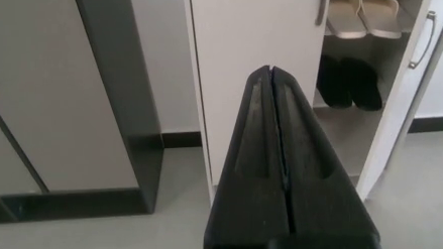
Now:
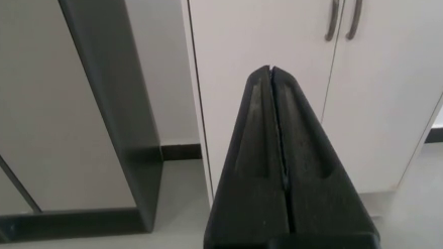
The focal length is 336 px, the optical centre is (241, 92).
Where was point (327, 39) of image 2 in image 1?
[317, 24]
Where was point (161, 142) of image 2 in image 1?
[162, 130]
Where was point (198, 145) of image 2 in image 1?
[198, 133]
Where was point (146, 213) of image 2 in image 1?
[148, 194]
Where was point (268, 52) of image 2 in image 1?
[264, 39]
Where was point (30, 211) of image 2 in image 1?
[38, 190]
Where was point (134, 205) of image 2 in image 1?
[137, 185]
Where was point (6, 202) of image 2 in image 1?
[15, 181]
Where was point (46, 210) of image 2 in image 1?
[54, 190]
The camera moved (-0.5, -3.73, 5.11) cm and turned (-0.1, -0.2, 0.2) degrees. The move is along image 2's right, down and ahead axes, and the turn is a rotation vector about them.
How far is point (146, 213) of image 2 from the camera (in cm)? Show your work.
Same point in image 1: (148, 194)
Lens distortion: small
With the camera's turn undone = (148, 194) rotated by (0.1, 0.2, -0.2) degrees = (150, 194)
Shift in y = 194 - 213 = -19 px
Pixels from centre = 194 - 92 = 102 px
Depth = (focal length * move down - pixels from centre * move ahead) / shift = (336 * (-3.73) - 102 * 5.11) / (-19) = (-1253.28 - 521.22) / (-19) = -1774.5 / (-19) = 93.4 cm
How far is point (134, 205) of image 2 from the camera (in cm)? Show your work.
Same point in image 1: (137, 185)
Lens distortion: small
With the camera's turn undone = (137, 185) rotated by (0.1, 0.2, -0.2) degrees = (139, 185)
Shift in y = 185 - 205 = -20 px
Pixels from centre = 185 - 92 = 93 px
Depth = (focal length * move down - pixels from centre * move ahead) / shift = (336 * (-3.73) - 93 * 5.11) / (-20) = (-1253.28 - 475.23) / (-20) = -1728.51 / (-20) = 86.4 cm
